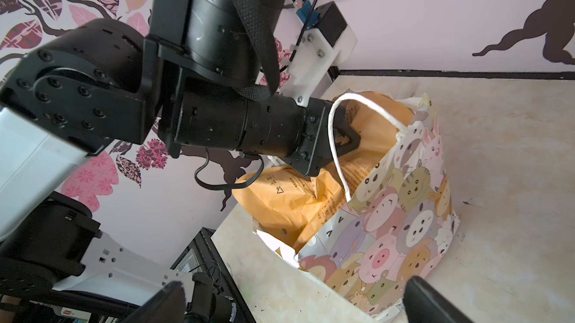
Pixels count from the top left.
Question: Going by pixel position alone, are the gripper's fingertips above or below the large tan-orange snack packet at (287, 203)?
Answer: Below.

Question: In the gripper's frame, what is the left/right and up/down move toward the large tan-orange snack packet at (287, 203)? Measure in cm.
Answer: Left: 0.5 cm / down: 7.2 cm.

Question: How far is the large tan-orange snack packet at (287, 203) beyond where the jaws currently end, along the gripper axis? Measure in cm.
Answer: Approximately 15.3 cm.

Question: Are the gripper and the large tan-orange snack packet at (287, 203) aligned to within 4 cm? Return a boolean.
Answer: False

